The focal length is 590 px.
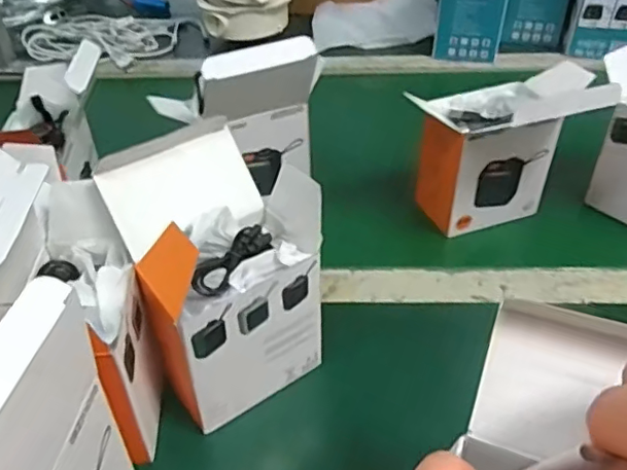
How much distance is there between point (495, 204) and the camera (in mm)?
541

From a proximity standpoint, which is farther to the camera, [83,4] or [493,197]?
[83,4]

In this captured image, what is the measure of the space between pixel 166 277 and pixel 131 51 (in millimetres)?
629

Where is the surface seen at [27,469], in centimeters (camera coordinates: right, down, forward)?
(-11.5, 9.4, 23.4)

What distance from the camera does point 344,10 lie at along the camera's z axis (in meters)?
0.869

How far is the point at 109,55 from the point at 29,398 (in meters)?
0.714

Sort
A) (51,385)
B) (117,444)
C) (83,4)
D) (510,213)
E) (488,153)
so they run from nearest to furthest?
(51,385) → (117,444) → (488,153) → (510,213) → (83,4)

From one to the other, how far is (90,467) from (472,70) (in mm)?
696

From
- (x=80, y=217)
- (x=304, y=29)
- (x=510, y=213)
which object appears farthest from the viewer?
(x=304, y=29)

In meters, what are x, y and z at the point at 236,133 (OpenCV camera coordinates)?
(-0.067, -0.089, 0.510)

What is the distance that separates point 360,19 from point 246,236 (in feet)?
1.927

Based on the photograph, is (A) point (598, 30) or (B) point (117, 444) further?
(A) point (598, 30)

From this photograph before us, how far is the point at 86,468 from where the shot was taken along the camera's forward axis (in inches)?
11.41

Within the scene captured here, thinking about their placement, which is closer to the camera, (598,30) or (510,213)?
(510,213)

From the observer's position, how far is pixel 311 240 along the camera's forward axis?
0.366 m

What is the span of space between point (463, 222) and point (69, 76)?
0.353 meters

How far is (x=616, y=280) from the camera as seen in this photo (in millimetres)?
492

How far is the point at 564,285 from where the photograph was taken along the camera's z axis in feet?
1.596

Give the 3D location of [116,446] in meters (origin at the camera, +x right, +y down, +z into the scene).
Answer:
(-0.109, 0.118, 0.324)

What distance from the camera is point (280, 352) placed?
395 mm

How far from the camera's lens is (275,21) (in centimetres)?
87.1

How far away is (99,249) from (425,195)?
308 millimetres

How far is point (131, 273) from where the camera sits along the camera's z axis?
13.96 inches
